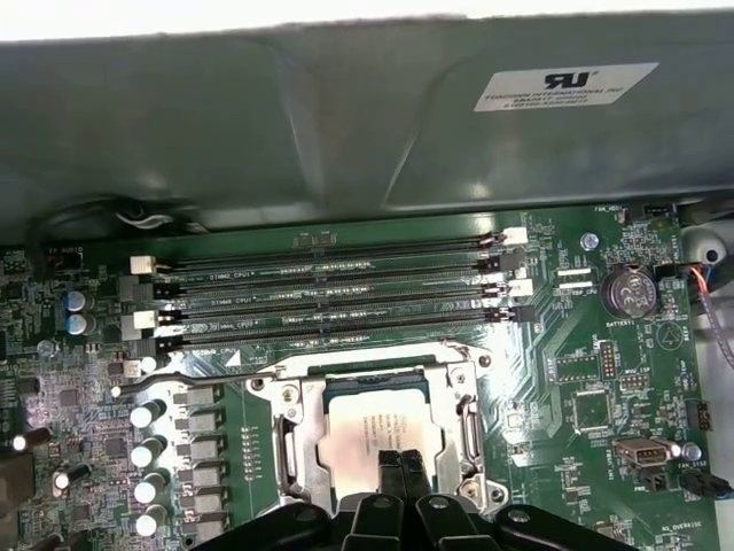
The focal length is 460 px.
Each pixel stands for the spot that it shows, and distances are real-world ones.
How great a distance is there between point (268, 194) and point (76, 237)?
8.8cm

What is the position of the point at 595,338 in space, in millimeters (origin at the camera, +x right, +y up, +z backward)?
(99, -24, -195)

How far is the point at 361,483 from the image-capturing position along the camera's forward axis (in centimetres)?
17.7

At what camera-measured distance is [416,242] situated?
190 millimetres

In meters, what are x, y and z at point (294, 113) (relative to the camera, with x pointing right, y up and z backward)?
(-0.014, 0.033, -0.089)

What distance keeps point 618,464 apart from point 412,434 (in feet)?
0.303

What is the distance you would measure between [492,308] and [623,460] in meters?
0.088

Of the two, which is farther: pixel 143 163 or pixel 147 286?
pixel 147 286

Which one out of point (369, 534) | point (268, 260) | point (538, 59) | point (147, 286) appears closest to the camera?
point (538, 59)

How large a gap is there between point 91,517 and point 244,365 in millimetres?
84

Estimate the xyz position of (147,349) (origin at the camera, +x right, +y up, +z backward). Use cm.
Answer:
(-8.0, -2.5, -16.5)

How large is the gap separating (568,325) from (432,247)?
6.8cm

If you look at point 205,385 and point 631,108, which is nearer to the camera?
point 631,108

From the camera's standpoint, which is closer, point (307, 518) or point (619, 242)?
point (307, 518)

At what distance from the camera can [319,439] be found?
0.584 ft

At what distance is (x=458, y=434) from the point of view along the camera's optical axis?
18.2cm

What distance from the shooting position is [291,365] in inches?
7.27

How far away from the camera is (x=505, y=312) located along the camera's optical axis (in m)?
0.189

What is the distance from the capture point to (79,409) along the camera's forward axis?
0.589 ft

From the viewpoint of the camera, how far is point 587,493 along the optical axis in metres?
0.191

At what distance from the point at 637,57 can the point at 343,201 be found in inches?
4.05

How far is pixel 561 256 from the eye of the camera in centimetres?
19.6

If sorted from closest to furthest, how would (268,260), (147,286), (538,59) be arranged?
(538,59) → (147,286) → (268,260)
